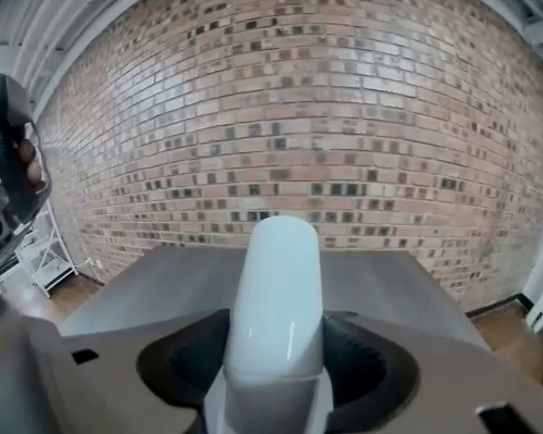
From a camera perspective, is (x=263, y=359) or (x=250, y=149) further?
(x=250, y=149)

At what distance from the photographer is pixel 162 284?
47.1 cm

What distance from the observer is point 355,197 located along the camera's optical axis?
0.631 metres

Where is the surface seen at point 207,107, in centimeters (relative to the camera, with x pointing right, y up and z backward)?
(-27.1, 46.6, -61.0)

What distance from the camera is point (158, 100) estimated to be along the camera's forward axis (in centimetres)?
62.5

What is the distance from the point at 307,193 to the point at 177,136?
639 millimetres

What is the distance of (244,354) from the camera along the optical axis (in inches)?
2.63

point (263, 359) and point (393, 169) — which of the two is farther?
point (393, 169)

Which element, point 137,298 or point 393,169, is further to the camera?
point 393,169

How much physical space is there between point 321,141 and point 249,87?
35.5cm

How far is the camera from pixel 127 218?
894 millimetres

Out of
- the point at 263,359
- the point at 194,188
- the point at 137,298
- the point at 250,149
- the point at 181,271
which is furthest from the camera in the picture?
the point at 194,188

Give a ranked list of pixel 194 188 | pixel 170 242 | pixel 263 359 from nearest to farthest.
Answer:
pixel 263 359
pixel 194 188
pixel 170 242

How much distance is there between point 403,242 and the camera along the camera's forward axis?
647 millimetres

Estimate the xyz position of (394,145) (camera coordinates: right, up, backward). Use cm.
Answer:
(48.0, 29.2, -53.4)

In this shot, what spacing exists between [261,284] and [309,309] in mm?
31

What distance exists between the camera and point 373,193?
61.1 cm

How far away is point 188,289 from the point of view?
453 mm

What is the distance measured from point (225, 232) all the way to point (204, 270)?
264 mm

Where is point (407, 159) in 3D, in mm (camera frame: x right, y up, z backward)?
(548, 245, -539)

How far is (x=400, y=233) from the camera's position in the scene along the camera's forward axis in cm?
63.7

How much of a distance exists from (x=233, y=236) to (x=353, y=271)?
1.805 feet

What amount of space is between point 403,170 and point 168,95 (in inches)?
42.77
